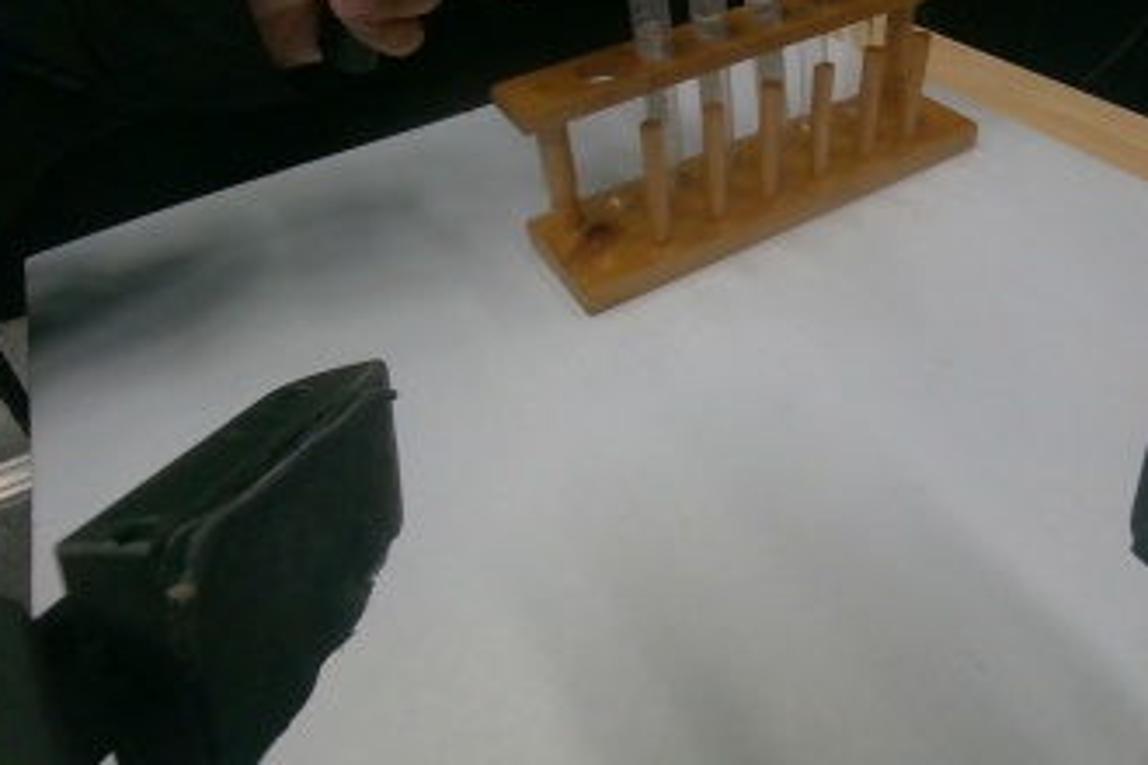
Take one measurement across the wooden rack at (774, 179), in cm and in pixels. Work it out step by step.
Actual size ≈ 19.6 cm
Edge pixels: (552, 196), (924, 72)
Apparent size = √((924 - 552)² + (196 - 72)²) = 392 px
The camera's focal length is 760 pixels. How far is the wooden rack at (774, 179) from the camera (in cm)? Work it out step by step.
Depth = focal length · actual size / apparent size = 760 · 19.6 / 392 = 38.0 cm
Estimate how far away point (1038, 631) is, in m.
0.225
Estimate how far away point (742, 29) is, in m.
0.342
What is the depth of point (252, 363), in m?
0.331
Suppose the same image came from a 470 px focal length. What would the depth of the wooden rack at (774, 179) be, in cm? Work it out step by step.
Depth = focal length · actual size / apparent size = 470 · 19.6 / 392 = 23.5 cm
